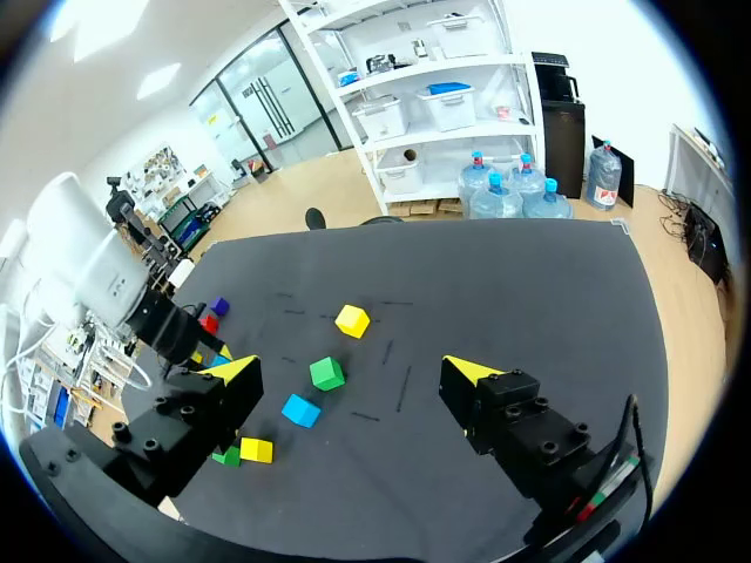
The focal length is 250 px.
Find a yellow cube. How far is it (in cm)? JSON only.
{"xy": [353, 321], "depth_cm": 31.3}
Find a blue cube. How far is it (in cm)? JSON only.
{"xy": [303, 413], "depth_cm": 24.8}
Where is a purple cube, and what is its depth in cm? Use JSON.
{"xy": [220, 305], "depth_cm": 47.8}
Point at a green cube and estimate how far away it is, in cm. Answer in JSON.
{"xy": [326, 374], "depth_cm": 27.4}
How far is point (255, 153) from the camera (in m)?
3.749
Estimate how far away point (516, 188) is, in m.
0.934
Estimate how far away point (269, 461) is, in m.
0.232
